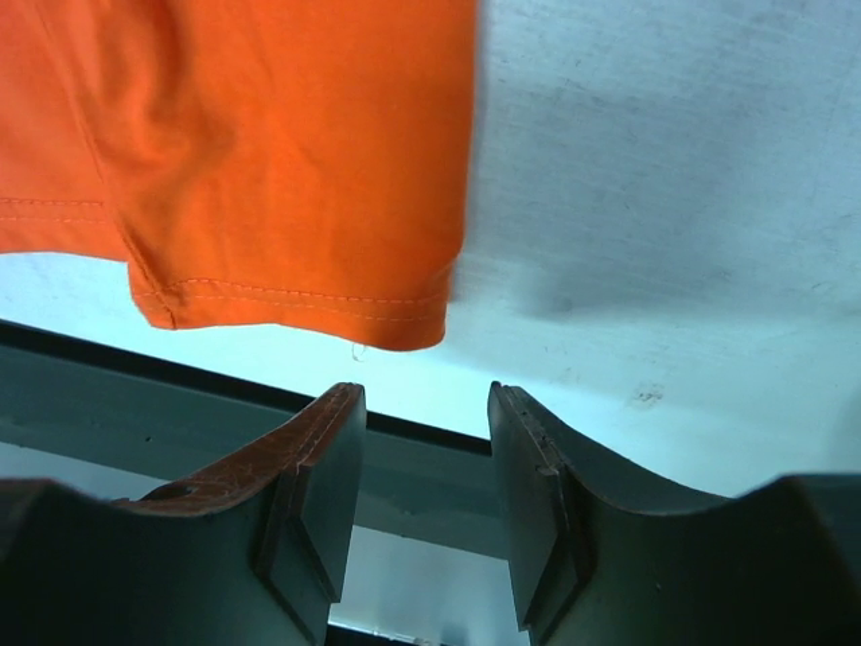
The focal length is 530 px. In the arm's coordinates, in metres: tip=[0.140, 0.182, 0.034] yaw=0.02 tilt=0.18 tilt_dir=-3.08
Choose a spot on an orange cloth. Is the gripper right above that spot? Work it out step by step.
Orange cloth: pixel (261, 151)
Where the gripper would land: (426, 347)
Gap right in the picture ≈ -0.043 m
Gap up in the picture ≈ 0.055 m
Picture right, in the arm's axes = (cos(yaw), sin(yaw)) = (cos(0.02), sin(0.02)) = (1.000, 0.020)
Picture up, in the arm's axes = (-sin(yaw), cos(yaw)) = (-0.020, 1.000)
Move = gap right × picture right + gap up × picture up = -0.043 × (1.000, 0.020) + 0.055 × (-0.020, 1.000) = (-0.044, 0.054) m
New position = tip + move = (0.140, 0.182) + (-0.044, 0.054) = (0.096, 0.236) m
Distance to move = √((-0.044)² + 0.054²) = 0.070 m
Lined up (within 0.02 m)? 0.070 ≥ 0.02, so no
